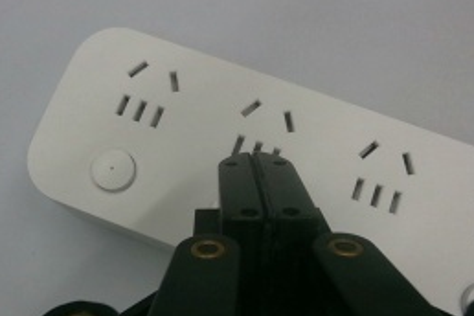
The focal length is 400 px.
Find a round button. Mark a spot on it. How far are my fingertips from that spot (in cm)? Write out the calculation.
Where the fingertips would meet: at (259, 211), depth ≈ 11.2 cm
Round button: at (114, 169), depth ≈ 13.2 cm
Ahead = object depth - fingertip depth = 13.2 - 11.2 = 2.0 cm
Right of the fingertips ≈ -4.6 cm
Down from the fingertips ≈ -1.3 cm
Straight-line distance = √(ahead² + right² + down²) = √(2.0² + (-4.6)² + (-1.3)²) = 5.2 cm
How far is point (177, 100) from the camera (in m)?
0.139
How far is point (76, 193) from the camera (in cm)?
13.2
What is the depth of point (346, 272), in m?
0.071
